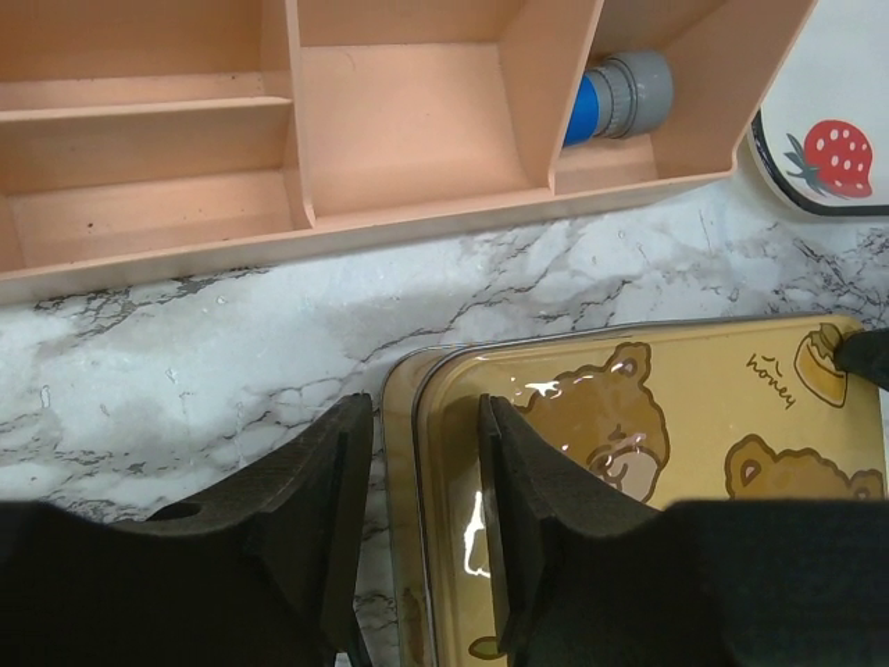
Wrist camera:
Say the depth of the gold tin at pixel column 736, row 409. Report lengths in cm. 17.9
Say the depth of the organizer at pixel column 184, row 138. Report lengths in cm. 14.0
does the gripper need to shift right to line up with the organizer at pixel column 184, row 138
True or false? false
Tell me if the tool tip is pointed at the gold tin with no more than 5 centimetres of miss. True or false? false
